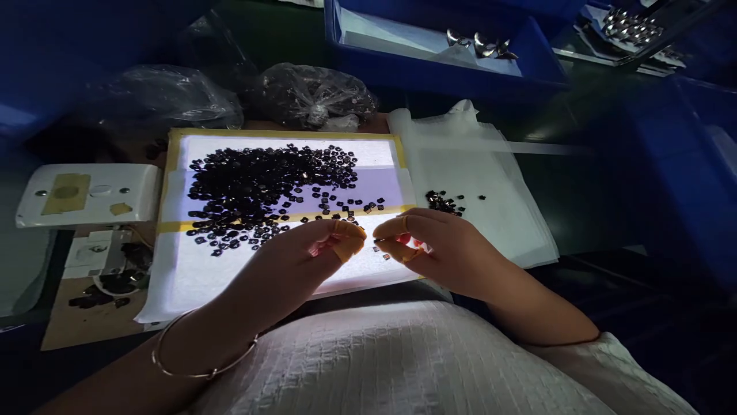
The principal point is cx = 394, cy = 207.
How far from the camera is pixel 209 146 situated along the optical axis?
0.767 ft

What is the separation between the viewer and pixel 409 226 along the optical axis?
144 millimetres

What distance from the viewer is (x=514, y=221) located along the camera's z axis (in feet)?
1.16

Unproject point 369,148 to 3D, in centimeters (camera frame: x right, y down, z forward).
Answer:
(-4.0, -12.3, 28.3)

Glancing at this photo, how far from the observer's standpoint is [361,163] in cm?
27.2

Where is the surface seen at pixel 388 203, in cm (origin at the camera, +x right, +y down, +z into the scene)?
(-1.0, -0.7, 26.0)

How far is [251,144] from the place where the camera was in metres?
0.24

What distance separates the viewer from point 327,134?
28.5 cm

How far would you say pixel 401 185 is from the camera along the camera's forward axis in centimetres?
27.5

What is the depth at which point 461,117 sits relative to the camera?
1.289 ft

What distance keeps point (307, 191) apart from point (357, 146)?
0.394 feet

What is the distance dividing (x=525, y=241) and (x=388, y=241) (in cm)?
31.3

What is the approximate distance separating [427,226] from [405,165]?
0.614 ft

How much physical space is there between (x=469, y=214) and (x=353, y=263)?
0.23m

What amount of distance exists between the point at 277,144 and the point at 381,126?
0.18 metres

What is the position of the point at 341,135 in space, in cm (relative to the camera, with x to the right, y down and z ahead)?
(-8.6, -15.2, 28.8)

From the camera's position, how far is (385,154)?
11.27 inches
